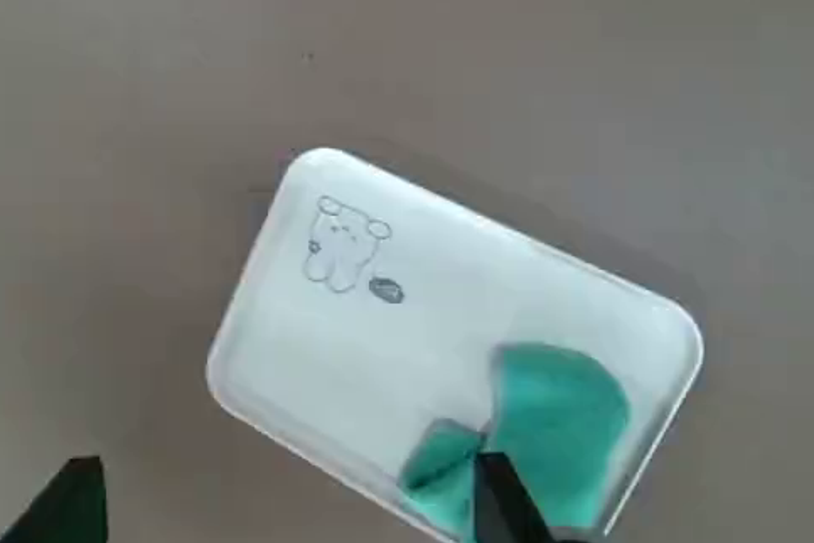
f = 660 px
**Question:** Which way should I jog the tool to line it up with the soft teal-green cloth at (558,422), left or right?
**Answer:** right

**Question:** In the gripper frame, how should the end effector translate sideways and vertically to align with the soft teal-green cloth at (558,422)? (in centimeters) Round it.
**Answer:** right 15 cm, then down 10 cm

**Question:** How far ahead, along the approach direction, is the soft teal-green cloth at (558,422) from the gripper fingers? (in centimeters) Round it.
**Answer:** 25 cm

